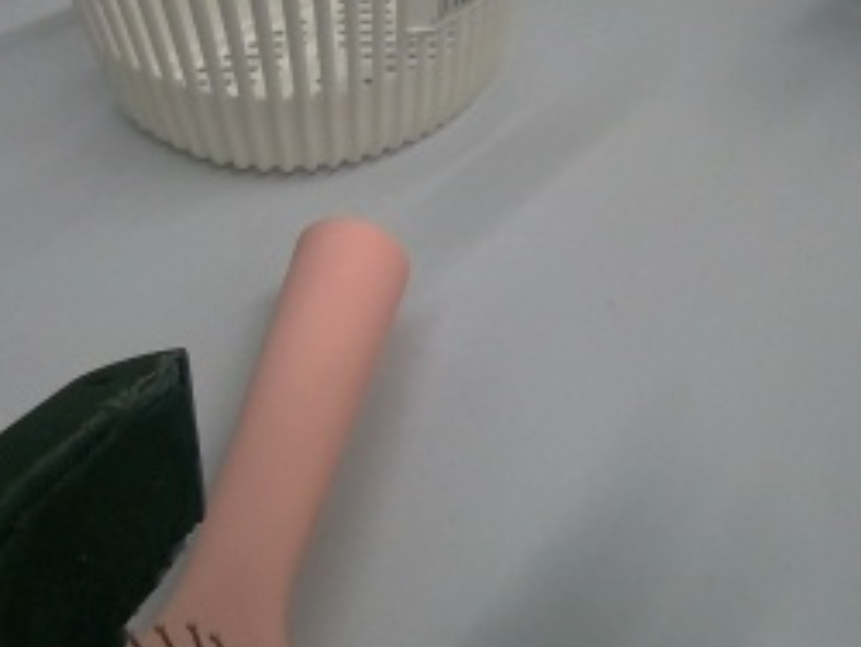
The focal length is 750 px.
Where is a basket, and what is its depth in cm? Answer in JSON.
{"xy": [284, 32], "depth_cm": 20.5}
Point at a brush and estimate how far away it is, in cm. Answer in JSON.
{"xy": [297, 414], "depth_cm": 16.2}
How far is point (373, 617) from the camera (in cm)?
16.2
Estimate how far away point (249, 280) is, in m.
0.216
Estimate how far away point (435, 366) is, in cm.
20.4
